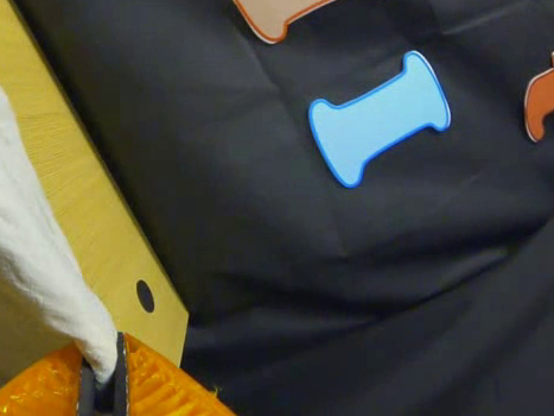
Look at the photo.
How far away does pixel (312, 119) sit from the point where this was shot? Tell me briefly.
The z-distance from the camera to pixel (312, 119) is 24.9 in.

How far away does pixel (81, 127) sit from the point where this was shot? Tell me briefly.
The z-distance from the camera to pixel (81, 127) is 22.7 in.

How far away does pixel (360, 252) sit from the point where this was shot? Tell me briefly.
The z-distance from the camera to pixel (360, 252) is 29.6 in.

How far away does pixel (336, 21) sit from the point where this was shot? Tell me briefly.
The z-distance from the camera to pixel (336, 21) is 22.9 in.

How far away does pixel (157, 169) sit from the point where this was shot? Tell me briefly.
The z-distance from the camera to pixel (157, 169) is 24.4 in.

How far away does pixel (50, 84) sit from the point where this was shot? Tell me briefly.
The z-distance from the camera to pixel (50, 84) is 20.1 in.

